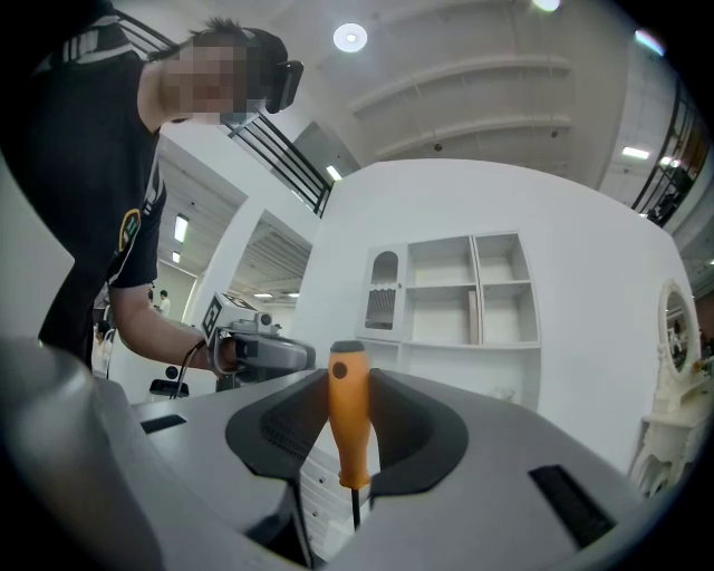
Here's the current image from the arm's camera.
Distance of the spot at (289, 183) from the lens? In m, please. 2.30
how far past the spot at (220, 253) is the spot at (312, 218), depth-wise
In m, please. 0.96
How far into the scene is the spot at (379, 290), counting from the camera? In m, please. 1.07
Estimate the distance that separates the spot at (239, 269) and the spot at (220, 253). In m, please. 3.20
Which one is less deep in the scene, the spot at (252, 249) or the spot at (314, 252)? spot at (314, 252)
